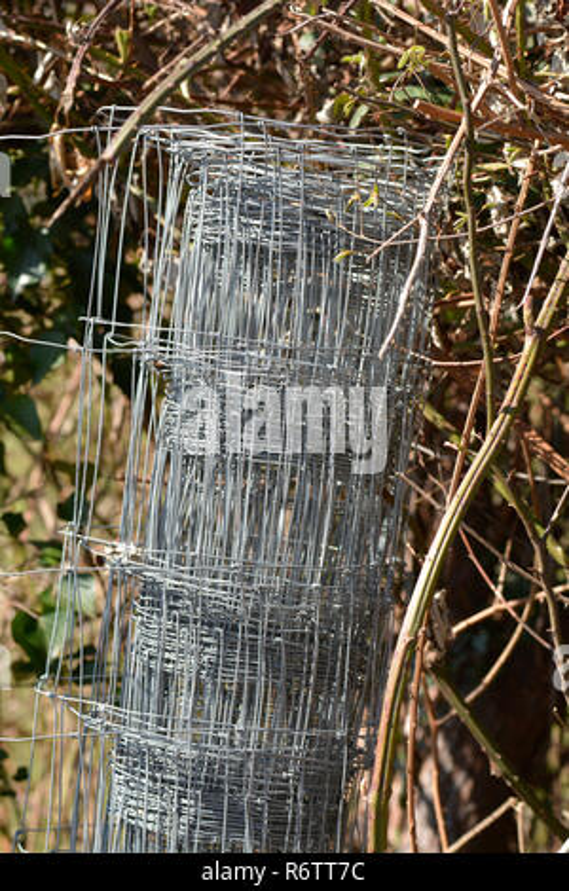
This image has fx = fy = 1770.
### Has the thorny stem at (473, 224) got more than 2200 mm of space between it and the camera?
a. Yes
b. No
b. No

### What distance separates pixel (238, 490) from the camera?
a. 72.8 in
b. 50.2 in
b. 50.2 in

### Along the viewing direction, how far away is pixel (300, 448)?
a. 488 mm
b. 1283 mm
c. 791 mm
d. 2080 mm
b. 1283 mm

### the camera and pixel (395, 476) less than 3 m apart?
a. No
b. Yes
b. Yes

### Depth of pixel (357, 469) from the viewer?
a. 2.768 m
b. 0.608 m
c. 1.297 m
c. 1.297 m

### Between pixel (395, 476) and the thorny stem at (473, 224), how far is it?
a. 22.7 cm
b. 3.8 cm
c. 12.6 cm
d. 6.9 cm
a. 22.7 cm

